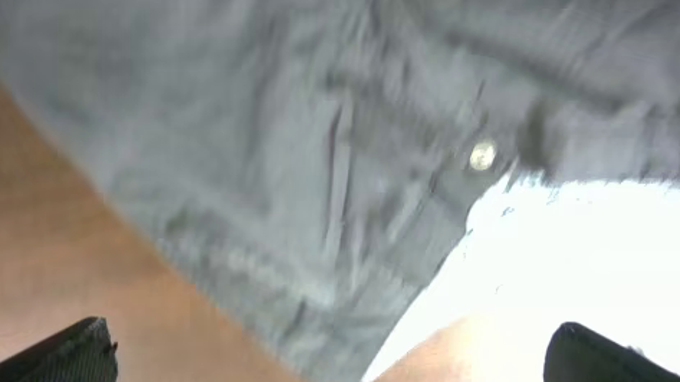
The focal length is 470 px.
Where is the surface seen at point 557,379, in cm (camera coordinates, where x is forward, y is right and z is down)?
(9.4, 4.3, 3.7)

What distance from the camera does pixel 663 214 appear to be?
1.090ft

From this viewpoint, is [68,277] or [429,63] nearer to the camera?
[429,63]

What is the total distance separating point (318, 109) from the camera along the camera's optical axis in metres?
0.33

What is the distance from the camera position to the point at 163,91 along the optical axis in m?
0.34

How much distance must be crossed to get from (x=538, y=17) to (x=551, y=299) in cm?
20.1

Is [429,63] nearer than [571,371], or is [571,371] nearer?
[571,371]

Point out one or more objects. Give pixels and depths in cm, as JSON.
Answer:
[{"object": "small pale button", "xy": [482, 157], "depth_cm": 33.2}]

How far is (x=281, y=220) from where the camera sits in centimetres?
34.1

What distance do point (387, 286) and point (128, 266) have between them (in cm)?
19.5

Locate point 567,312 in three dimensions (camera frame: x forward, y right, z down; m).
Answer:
(0.343, 0.164, 0.088)

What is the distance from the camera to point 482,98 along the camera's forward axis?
0.33 m

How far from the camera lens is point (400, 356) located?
1.166 feet

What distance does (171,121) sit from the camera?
0.34 metres

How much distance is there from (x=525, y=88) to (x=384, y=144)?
0.11 m

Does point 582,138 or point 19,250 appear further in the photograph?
point 19,250

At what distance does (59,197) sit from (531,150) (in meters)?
0.35

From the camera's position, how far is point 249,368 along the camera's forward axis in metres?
0.36
